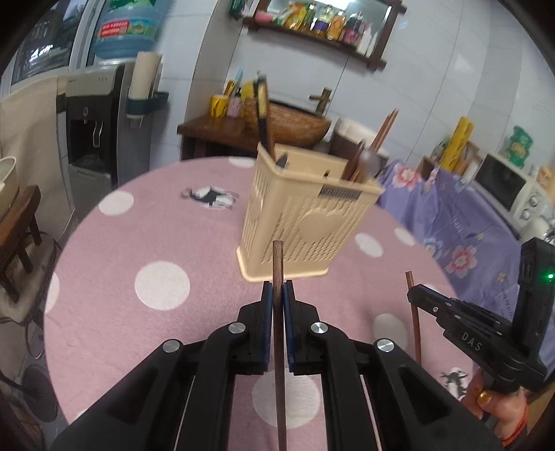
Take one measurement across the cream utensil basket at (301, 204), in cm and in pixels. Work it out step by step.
Actual size ≈ 16.8 cm
Edge pixels: (298, 277), (323, 154)
Apparent size = √((323 - 298)² + (277 - 154)²) = 126 px
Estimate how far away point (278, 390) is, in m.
0.098
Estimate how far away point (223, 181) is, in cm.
43.4
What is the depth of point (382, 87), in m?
0.870
